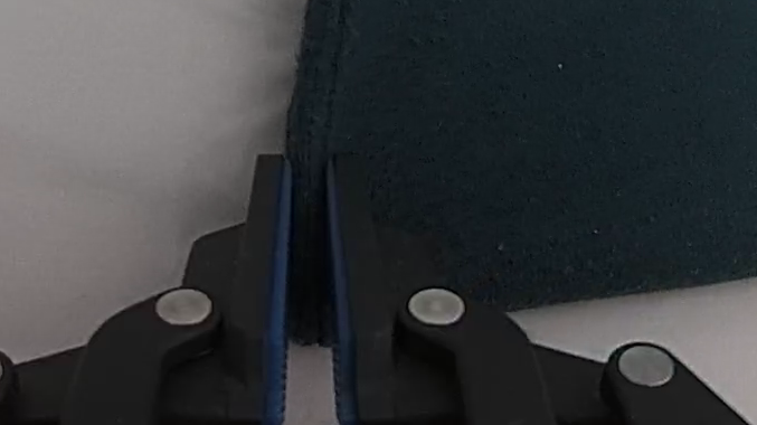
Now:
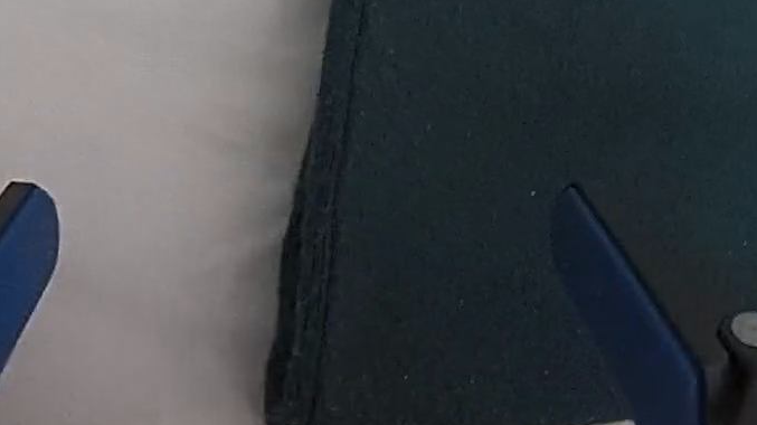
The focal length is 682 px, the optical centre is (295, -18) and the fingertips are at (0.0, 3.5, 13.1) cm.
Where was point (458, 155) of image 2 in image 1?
[464, 23]
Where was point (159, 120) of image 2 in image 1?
out of view
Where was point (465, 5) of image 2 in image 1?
out of view
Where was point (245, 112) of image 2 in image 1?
out of view
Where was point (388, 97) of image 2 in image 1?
out of view
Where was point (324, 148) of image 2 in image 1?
[321, 32]
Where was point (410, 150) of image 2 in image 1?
[416, 18]
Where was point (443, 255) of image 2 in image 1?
[459, 120]
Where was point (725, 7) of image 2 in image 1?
out of view
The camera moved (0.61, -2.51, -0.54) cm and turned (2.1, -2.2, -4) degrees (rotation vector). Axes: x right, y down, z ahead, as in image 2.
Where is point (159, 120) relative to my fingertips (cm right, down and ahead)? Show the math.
In image 1: out of view, so can't triangulate
Depth ≈ 15.2 cm
Right of the camera = (x − centre x) × depth ÷ focal length = (159 − 295) × 15.2 ÷ 682 = -3.0 cm
Down from the camera = (y − centre y) × depth ÷ focal length = (120 − (-18)) × 15.2 ÷ 682 = 3.1 cm
Offset = (right, down, depth) − fingertips = (-3.0, 3.1, 15.2) − (0.0, 3.5, 13.1) = (-3.0, -0.4, 2.1) cm
Would the fingertips close on that exact spot? no
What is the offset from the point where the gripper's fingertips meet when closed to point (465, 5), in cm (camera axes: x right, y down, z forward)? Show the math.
In image 1: out of view, so can't triangulate
Depth ≈ 18.5 cm
Right of the camera = (x − centre x) × depth ÷ focal length = (465 − 295) × 18.5 ÷ 682 = 4.6 cm
Down from the camera = (y − centre y) × depth ÷ focal length = (5 − (-18)) × 18.5 ÷ 682 = 0.6 cm
Offset = (right, down, depth) − fingertips = (4.6, 0.6, 18.5) − (0.0, 3.5, 13.1) = (4.6, -2.9, 5.4) cm
Would the fingertips close on that exact spot? no
